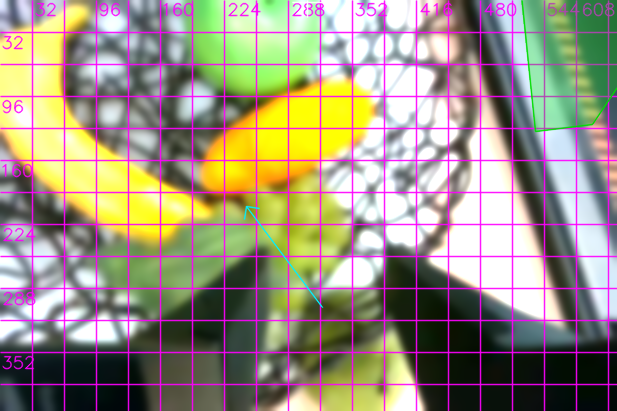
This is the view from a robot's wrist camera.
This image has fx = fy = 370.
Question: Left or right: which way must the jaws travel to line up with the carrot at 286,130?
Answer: left

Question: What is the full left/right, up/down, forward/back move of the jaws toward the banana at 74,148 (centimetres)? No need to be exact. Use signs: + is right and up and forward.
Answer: (-13, 1, 10)

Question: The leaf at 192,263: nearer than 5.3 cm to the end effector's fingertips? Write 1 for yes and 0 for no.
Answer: 0

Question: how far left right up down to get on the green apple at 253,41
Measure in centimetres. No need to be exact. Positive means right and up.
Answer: (-4, 7)

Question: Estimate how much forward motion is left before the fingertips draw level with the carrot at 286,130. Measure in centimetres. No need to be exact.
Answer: 11

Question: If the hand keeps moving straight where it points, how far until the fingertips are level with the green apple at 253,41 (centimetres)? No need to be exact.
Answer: 12

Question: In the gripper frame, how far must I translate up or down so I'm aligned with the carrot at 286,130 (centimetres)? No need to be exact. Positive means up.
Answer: 2

